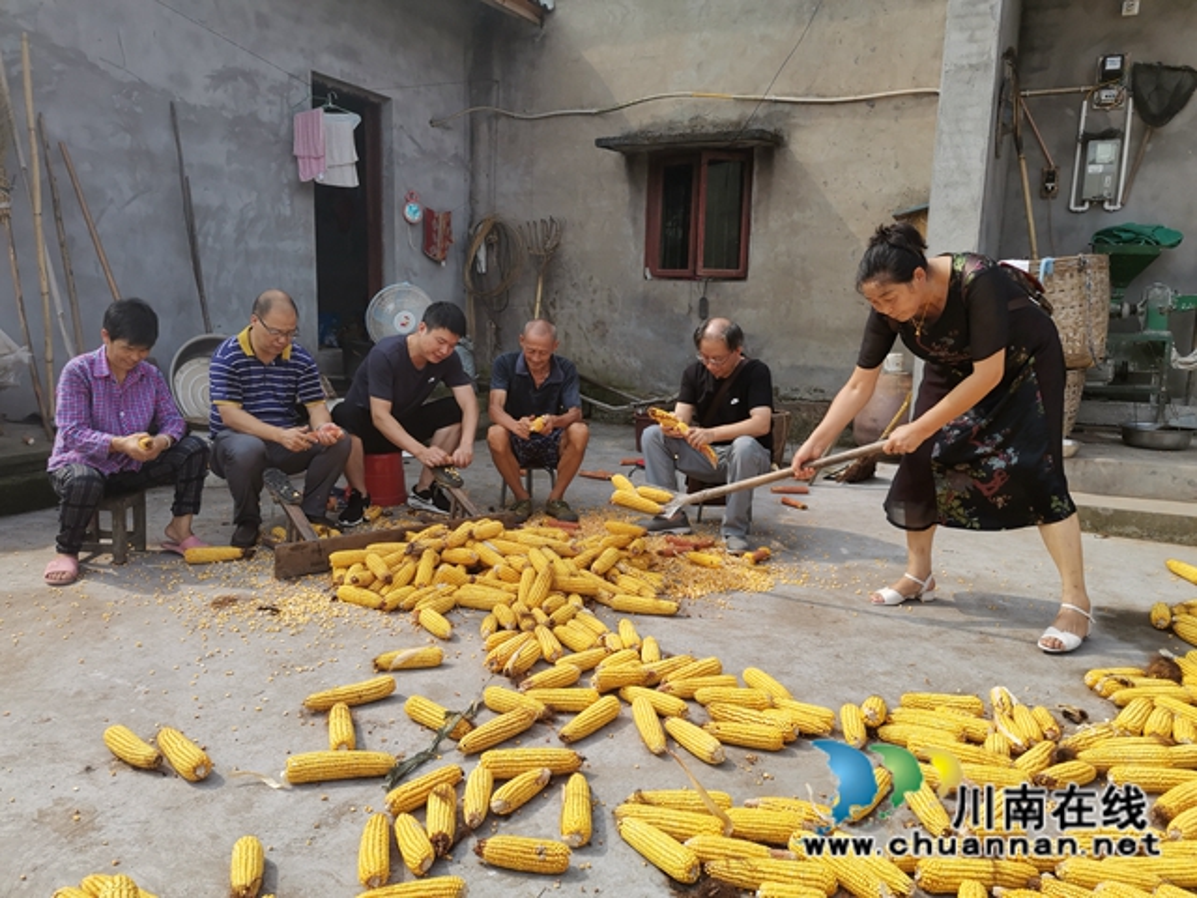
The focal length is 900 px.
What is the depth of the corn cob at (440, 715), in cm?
213.1
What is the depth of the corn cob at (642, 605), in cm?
293.7
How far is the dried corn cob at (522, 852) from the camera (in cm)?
158.9
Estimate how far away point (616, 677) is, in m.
2.336
